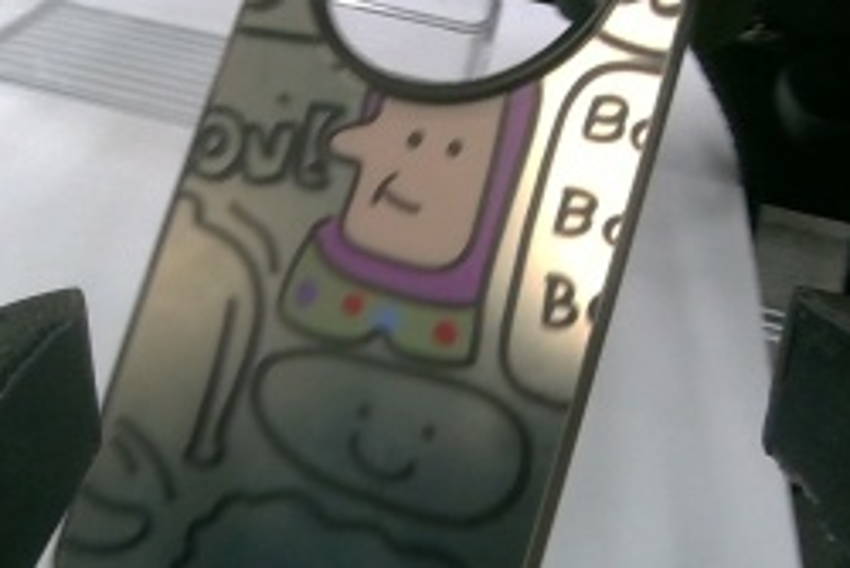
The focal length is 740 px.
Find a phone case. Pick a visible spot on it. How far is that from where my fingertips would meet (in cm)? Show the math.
Where the fingertips would meet: at (417, 321), depth ≈ 11.4 cm
Phone case: at (311, 518), depth ≈ 11.6 cm
Ahead = object depth - fingertip depth = 11.6 - 11.4 = 0.2 cm
Right of the fingertips ≈ -1.6 cm
Down from the fingertips ≈ 3.1 cm
Distance = √(ahead² + right² + down²) = √(0.2² + (-1.6)² + 3.1²) = 3.5 cm
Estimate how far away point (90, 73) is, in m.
0.36
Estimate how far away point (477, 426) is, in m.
0.11
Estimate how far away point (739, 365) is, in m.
0.26
